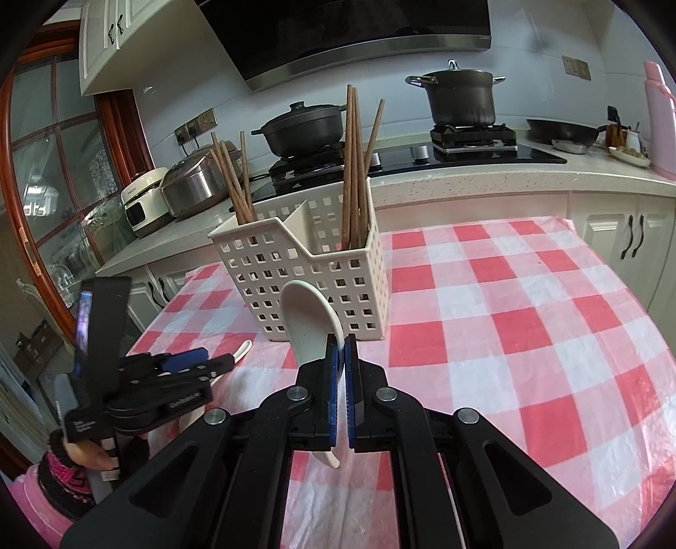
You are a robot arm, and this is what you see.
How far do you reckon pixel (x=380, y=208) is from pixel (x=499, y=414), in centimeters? 37.9
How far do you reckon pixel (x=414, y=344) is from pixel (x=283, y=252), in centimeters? 15.3
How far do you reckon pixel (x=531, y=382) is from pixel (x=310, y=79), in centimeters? 109.0
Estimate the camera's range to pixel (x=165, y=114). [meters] 0.890
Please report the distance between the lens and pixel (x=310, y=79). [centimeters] 78.2
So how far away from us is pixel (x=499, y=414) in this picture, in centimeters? 15.7
